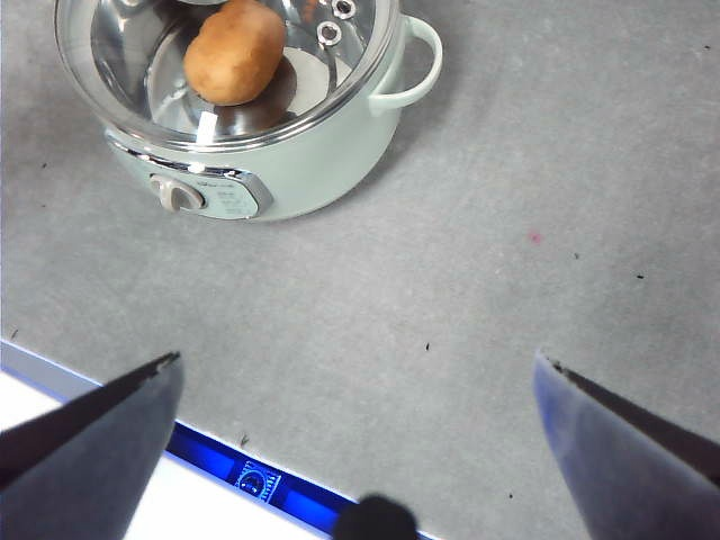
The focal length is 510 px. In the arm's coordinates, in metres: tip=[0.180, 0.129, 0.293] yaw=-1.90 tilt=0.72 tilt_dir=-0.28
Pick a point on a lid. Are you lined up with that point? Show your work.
Lid: pixel (113, 69)
Spot straight below the gripper: (378, 423)
Gap right in the picture ≈ -0.191 m
Gap up in the picture ≈ 0.233 m
Picture right, in the arm's axes = (cos(yaw), sin(yaw)) = (cos(-1.90), sin(-1.90)) = (-0.323, -0.946)
Picture up, in the arm's axes = (-sin(yaw), cos(yaw)) = (0.946, -0.323)
Move = gap right × picture right + gap up × picture up = -0.191 × (-0.323, -0.946) + 0.233 × (0.946, -0.323) = (0.282, 0.105) m
Target = tip + move = (0.180, 0.129) + (0.282, 0.105) = (0.462, 0.234) m
Length of the move = √(0.282² + 0.105²) = 0.301 m
Lined up (within 0.02 m)? 0.301 ≥ 0.02, so no
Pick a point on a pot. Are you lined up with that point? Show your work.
Pot: pixel (326, 169)
Spot straight below the gripper: (378, 423)
Gap right in the picture ≈ -0.040 m
Gap up in the picture ≈ 0.178 m
Picture right, in the arm's axes = (cos(yaw), sin(yaw)) = (cos(-1.90), sin(-1.90)) = (-0.323, -0.946)
Picture up, in the arm's axes = (-sin(yaw), cos(yaw)) = (0.946, -0.323)
Move = gap right × picture right + gap up × picture up = -0.040 × (-0.323, -0.946) + 0.178 × (0.946, -0.323) = (0.181, -0.020) m
Target = tip + move = (0.180, 0.129) + (0.181, -0.020) = (0.361, 0.109) m
Length of the move = √(0.181² + (-0.020)²) = 0.182 m
Lined up (within 0.02 m)? 0.182 ≥ 0.02, so no
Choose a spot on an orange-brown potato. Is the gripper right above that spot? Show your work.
Orange-brown potato: pixel (233, 51)
Spot straight below the gripper: (378, 423)
Gap right in the picture ≈ -0.109 m
Gap up in the picture ≈ 0.258 m
Picture right, in the arm's axes = (cos(yaw), sin(yaw)) = (cos(-1.90), sin(-1.90)) = (-0.323, -0.946)
Picture up, in the arm's axes = (-sin(yaw), cos(yaw)) = (0.946, -0.323)
Move = gap right × picture right + gap up × picture up = -0.109 × (-0.323, -0.946) + 0.258 × (0.946, -0.323) = (0.279, 0.020) m
Target = tip + move = (0.180, 0.129) + (0.279, 0.020) = (0.459, 0.149) m
Length of the move = √(0.279² + 0.020²) = 0.280 m
Lined up (within 0.02 m)? 0.280 ≥ 0.02, so no
